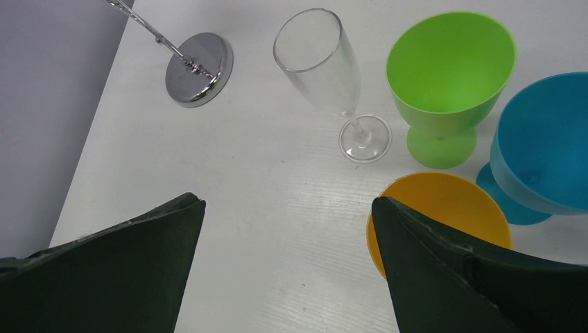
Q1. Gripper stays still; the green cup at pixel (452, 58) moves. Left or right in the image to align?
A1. Left

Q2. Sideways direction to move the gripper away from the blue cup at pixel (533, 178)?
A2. Left

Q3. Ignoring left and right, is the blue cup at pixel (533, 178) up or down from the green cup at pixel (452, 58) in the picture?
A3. Down

